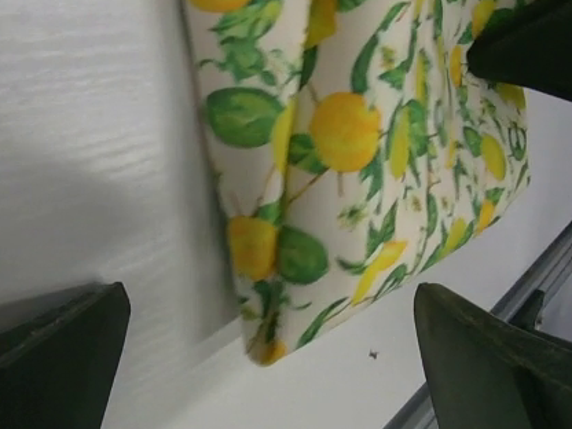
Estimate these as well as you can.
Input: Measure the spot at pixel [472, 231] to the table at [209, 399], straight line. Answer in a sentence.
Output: The 3D distance between the spot at pixel [472, 231] and the table at [209, 399] comes to 5.8 inches.
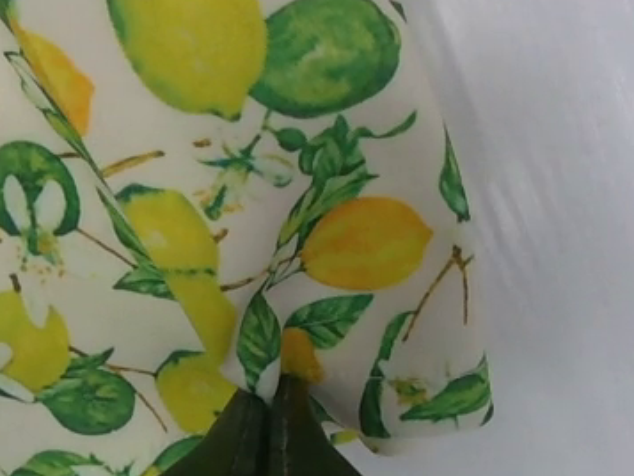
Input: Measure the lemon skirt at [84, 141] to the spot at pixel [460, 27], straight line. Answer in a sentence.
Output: The 3D distance between the lemon skirt at [84, 141] and the spot at pixel [460, 27] comes to 2.9 inches.
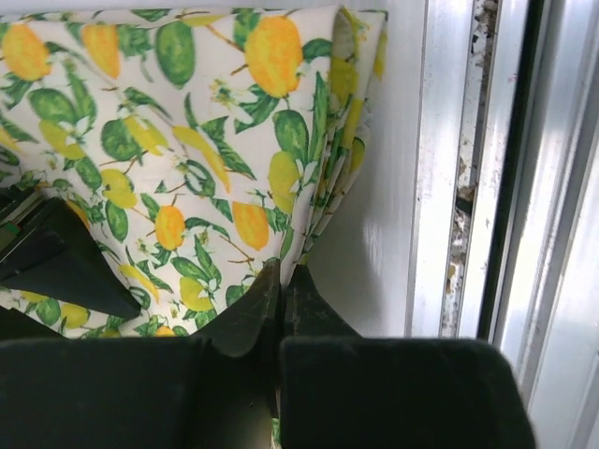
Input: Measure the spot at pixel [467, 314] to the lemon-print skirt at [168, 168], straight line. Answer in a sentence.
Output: The 3D distance between the spot at pixel [467, 314] and the lemon-print skirt at [168, 168] comes to 6.2 inches.
